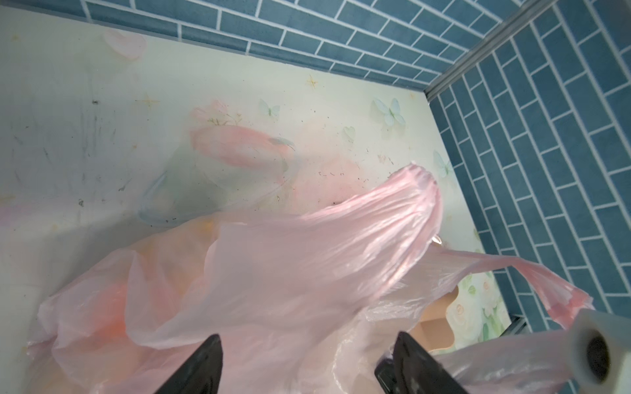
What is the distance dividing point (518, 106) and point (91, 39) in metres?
0.945

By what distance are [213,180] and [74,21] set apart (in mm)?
281

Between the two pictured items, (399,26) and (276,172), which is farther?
(399,26)

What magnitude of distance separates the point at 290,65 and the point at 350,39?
0.153 m

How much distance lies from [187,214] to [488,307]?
77.0 cm

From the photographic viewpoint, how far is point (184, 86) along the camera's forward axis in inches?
14.44

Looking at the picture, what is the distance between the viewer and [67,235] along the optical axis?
0.257 metres

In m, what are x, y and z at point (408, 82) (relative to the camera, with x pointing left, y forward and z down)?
(-0.331, 0.720, -0.402)

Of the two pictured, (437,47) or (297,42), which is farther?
(437,47)

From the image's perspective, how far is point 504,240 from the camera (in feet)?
2.236

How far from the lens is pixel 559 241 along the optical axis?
0.587 meters

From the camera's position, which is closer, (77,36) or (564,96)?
(77,36)

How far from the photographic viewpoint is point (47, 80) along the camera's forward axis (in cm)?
28.7

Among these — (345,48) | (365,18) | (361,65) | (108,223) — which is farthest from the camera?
(361,65)

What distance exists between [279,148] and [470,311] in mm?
608

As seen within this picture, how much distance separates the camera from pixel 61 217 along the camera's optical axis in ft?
0.849

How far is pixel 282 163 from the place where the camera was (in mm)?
414

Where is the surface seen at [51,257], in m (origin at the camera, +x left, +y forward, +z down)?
(0.287, 0.247, 0.044)

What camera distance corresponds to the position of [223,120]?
0.382 m

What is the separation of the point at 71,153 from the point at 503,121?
0.957 m

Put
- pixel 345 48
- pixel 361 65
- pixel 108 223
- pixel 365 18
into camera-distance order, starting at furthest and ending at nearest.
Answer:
pixel 361 65 → pixel 345 48 → pixel 365 18 → pixel 108 223

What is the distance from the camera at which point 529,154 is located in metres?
0.607

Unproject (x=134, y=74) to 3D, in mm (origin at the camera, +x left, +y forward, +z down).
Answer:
(263, 337, -200)
